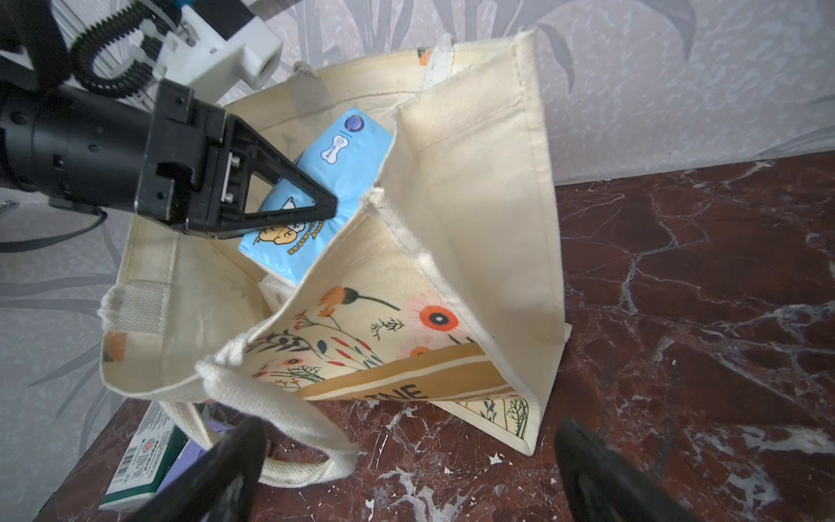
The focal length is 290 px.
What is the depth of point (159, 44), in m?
0.179
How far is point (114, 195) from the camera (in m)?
0.157
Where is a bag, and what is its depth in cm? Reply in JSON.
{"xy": [427, 299], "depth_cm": 16.5}
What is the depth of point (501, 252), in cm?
21.6
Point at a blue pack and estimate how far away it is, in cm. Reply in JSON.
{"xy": [343, 158], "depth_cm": 22.3}
